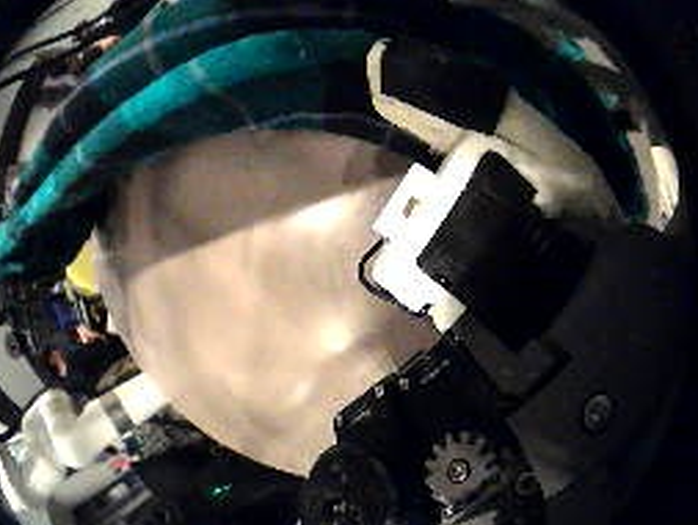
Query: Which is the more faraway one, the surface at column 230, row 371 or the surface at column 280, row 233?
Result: Of the two, the surface at column 230, row 371 and the surface at column 280, row 233, the farther is the surface at column 230, row 371.
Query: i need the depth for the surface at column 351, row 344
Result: From the lens, the surface at column 351, row 344 is about 10.1 centimetres away.
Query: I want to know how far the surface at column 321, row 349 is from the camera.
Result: Along the camera's viewing axis, the surface at column 321, row 349 is 10.6 centimetres out.
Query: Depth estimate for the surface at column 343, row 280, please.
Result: The surface at column 343, row 280 is at a depth of 9.7 centimetres.
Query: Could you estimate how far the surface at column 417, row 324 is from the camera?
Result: Relative to the camera, the surface at column 417, row 324 sits at a depth of 9.1 centimetres.
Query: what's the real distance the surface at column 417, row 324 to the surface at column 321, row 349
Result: The distance from the surface at column 417, row 324 to the surface at column 321, row 349 is 5.2 centimetres.
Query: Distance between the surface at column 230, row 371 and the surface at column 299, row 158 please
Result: The distance from the surface at column 230, row 371 to the surface at column 299, row 158 is 15.8 centimetres.
